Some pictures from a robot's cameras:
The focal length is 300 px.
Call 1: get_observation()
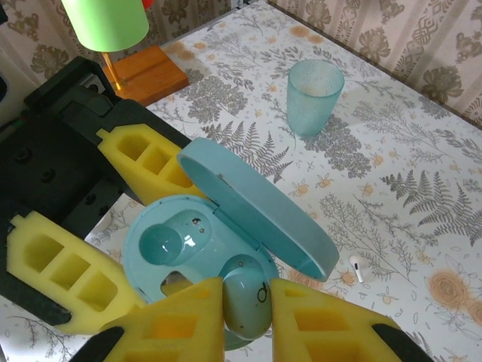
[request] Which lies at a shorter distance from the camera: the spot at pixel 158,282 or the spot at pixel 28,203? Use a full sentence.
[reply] Of the spot at pixel 28,203 and the spot at pixel 158,282, the one nearer the lens is the spot at pixel 158,282.
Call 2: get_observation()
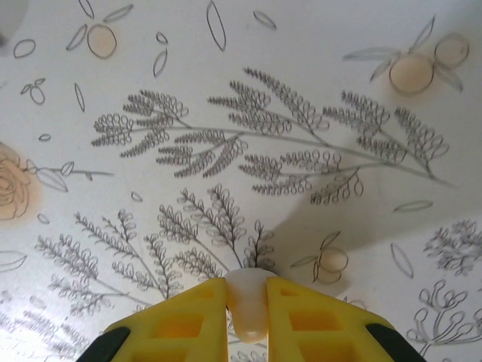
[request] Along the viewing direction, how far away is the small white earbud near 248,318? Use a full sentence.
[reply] Along the camera's viewing axis, the small white earbud near 248,318 is 89 millimetres out.
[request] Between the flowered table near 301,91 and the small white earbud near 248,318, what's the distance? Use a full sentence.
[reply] The estimated distance from the small white earbud near 248,318 to the flowered table near 301,91 is 69 millimetres.
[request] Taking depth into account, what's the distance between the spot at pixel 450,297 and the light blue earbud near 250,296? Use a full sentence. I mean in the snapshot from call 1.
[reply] The 3D distance between the spot at pixel 450,297 and the light blue earbud near 250,296 comes to 375 millimetres.
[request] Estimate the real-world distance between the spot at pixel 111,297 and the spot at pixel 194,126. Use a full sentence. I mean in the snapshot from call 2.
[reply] The segment joining the spot at pixel 111,297 and the spot at pixel 194,126 has a length of 73 millimetres.
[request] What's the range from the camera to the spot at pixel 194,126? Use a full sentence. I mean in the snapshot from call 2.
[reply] In camera coordinates, the spot at pixel 194,126 has a depth of 91 millimetres.
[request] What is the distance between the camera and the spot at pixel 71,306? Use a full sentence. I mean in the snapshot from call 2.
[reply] The distance from the camera to the spot at pixel 71,306 is 114 millimetres.
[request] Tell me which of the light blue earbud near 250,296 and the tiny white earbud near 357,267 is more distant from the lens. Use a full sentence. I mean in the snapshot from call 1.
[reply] In terms of distance to the camera, between the light blue earbud near 250,296 and the tiny white earbud near 357,267 the larger belongs to the tiny white earbud.
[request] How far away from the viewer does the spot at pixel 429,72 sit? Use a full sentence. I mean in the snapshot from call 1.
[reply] In camera coordinates, the spot at pixel 429,72 has a depth of 507 millimetres.
